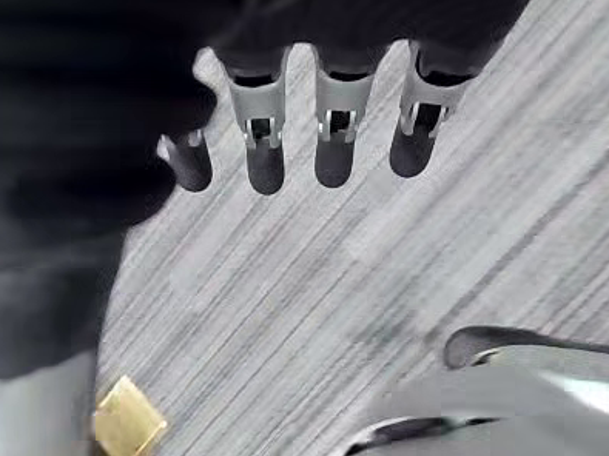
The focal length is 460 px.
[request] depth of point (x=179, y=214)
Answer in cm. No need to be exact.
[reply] Seen from the camera, point (x=179, y=214) lies at a depth of 73 centimetres.
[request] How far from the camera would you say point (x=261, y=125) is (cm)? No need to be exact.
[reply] From the lens, point (x=261, y=125) is about 17 centimetres away.
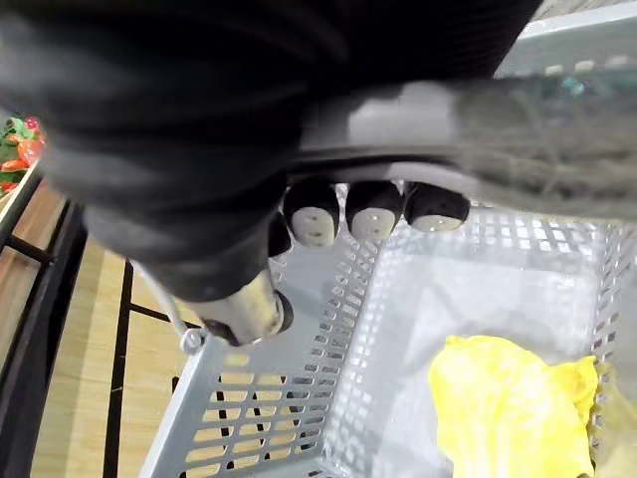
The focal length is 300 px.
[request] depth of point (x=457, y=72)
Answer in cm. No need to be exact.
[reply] Seen from the camera, point (x=457, y=72) lies at a depth of 6 centimetres.
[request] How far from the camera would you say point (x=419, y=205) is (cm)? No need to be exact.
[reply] From the lens, point (x=419, y=205) is about 9 centimetres away.
